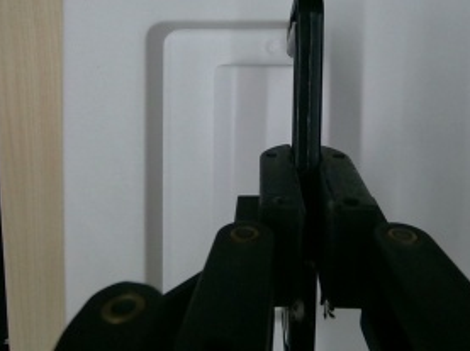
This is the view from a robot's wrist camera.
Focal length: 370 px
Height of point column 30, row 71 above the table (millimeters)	0
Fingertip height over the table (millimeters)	177
